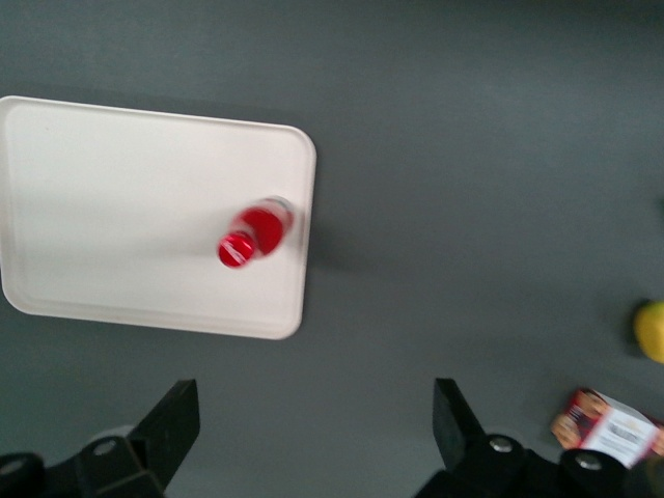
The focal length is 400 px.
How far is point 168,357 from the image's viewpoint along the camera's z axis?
53.0 centimetres

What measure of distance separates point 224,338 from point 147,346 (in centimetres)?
10.3

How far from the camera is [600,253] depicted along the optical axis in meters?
0.503

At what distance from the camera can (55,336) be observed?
20.53 inches

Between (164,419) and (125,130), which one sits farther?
(125,130)

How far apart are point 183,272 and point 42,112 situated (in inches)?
9.49

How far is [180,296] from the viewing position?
0.509 meters

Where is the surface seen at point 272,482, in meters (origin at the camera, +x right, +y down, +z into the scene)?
(-0.094, 0.341, 0.578)

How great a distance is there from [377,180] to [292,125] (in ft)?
0.389

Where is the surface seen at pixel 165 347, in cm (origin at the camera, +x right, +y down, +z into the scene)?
(-22.7, 12.9, 52.7)

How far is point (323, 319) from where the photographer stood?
520 mm

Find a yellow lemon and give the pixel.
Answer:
[652, 331]

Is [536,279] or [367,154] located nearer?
[367,154]

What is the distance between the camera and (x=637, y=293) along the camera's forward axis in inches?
20.33

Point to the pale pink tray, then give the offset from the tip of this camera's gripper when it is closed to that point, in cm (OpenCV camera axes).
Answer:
[114,208], offset (-26.0, -10.3, 32.6)

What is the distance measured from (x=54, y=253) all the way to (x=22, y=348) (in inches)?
5.72

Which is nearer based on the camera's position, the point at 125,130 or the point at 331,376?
the point at 125,130

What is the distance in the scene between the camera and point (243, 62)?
44.8cm

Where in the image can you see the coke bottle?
[254,236]

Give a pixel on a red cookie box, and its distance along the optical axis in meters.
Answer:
(607, 421), 0.516 meters

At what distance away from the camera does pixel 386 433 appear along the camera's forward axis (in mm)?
560
